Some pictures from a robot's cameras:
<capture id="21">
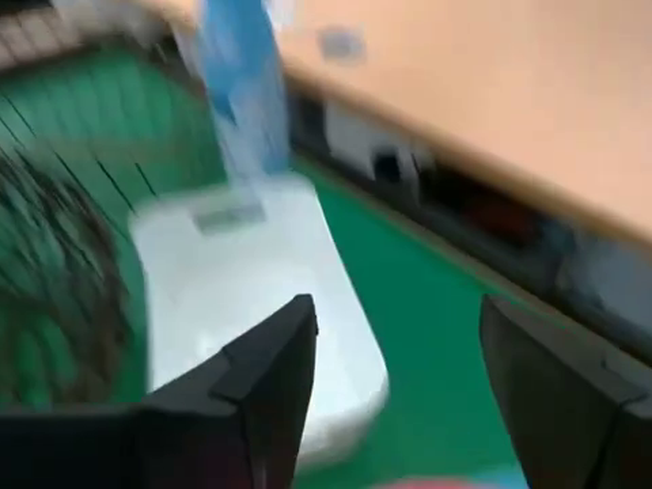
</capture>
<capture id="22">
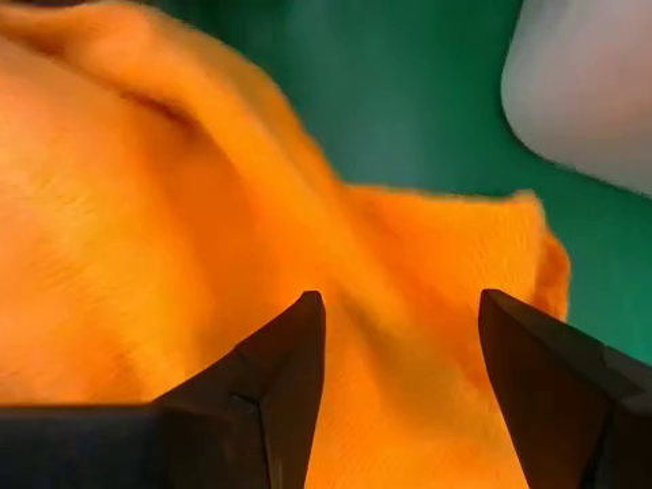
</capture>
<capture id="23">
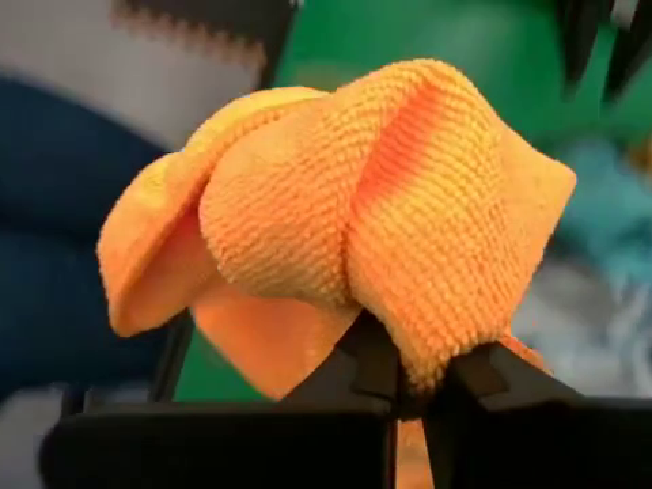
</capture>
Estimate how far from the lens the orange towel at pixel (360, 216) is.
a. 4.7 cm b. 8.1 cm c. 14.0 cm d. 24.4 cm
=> b.
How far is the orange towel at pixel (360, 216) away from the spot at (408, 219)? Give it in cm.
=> 0.9 cm.
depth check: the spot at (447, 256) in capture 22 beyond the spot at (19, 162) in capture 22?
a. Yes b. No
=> a.
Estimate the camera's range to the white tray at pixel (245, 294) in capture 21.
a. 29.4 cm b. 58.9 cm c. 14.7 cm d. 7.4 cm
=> a.
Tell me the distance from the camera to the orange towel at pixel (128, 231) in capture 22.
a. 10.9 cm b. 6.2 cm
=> a.
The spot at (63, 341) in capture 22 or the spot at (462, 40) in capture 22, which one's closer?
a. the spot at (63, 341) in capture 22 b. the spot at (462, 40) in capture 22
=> a.
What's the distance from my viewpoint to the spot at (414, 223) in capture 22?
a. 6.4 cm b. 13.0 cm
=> b.
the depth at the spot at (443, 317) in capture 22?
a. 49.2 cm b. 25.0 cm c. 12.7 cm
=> c.
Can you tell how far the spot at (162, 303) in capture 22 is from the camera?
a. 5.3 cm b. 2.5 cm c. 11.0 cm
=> c.
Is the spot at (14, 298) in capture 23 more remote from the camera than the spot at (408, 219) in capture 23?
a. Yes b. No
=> a.
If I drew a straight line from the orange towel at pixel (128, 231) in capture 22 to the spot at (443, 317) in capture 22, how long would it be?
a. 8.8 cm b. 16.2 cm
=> a.
